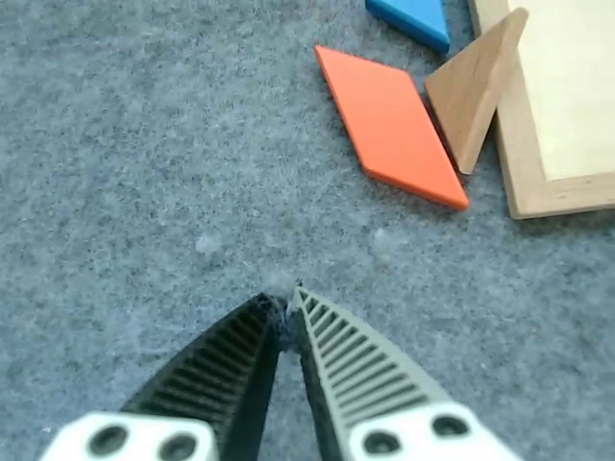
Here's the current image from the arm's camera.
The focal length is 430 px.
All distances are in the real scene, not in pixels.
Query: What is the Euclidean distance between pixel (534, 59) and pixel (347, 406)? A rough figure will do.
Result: 13 centimetres
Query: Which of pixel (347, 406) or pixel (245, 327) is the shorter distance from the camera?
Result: Pixel (347, 406)
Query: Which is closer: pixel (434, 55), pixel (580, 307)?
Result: Pixel (580, 307)
